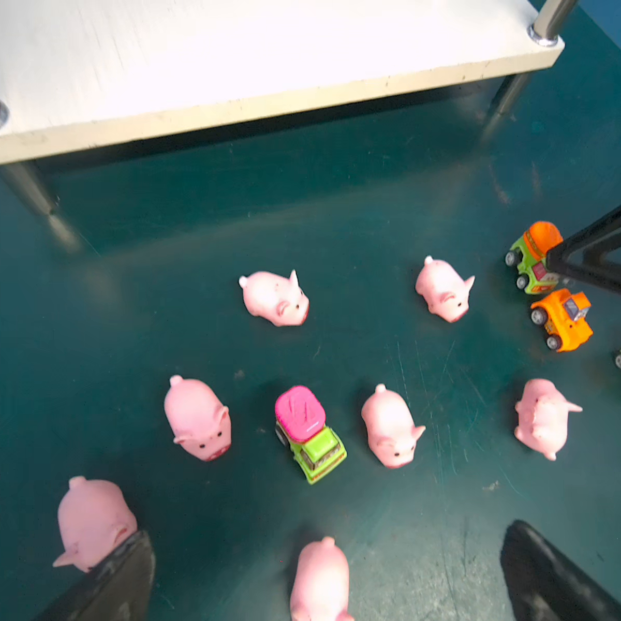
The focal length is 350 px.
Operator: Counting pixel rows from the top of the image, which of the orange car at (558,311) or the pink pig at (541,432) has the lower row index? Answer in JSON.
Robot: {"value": "the orange car"}
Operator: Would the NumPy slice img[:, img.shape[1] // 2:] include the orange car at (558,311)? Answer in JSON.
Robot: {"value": "yes"}
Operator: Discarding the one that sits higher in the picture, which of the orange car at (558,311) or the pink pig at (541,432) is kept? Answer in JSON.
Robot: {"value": "the pink pig"}
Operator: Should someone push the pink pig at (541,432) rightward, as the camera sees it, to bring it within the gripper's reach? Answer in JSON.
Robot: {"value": "no"}
